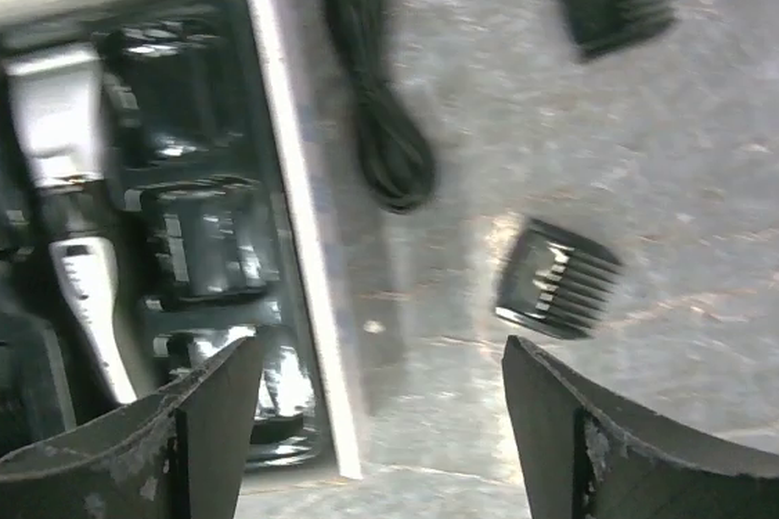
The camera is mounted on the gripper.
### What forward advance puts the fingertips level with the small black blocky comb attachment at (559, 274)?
3.4 in

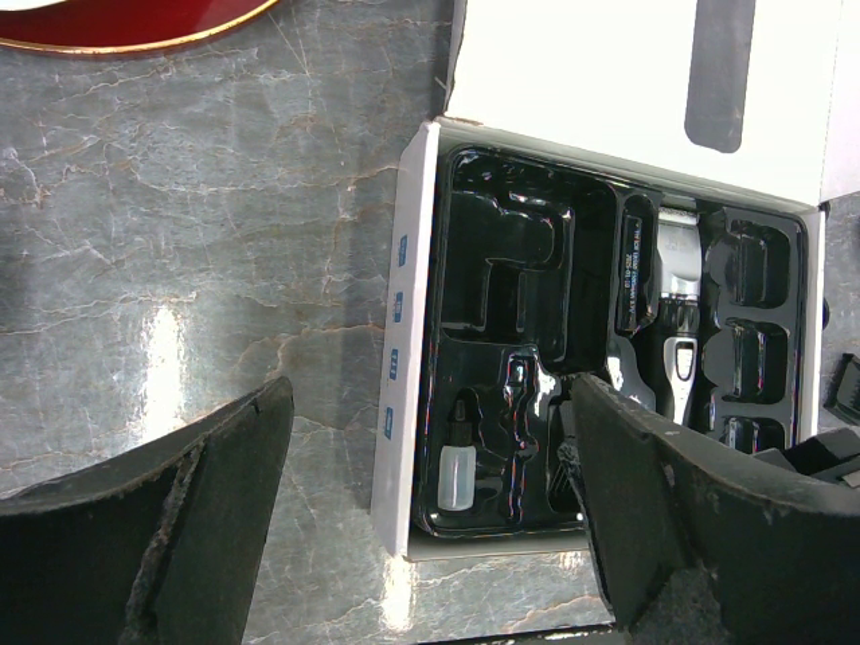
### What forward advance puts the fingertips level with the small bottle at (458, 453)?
1.4 in

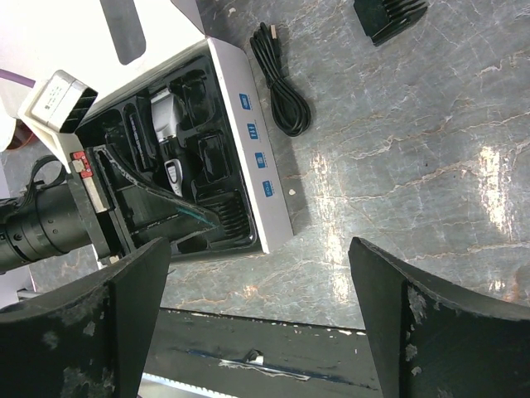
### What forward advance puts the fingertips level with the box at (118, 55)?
10.4 in

